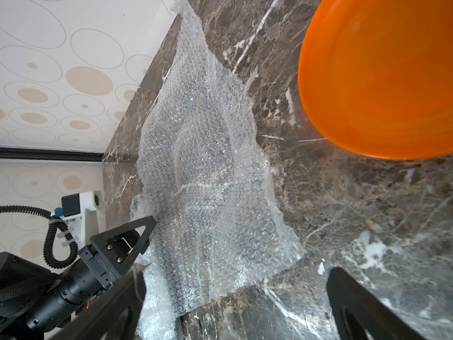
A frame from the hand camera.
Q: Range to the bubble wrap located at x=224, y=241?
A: Roughly 27.7cm from the viewpoint.
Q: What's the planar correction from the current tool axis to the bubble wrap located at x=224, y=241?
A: It's 1.8cm left and 12.2cm down in the gripper's frame.
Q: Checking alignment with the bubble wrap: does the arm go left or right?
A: Left, that's it.
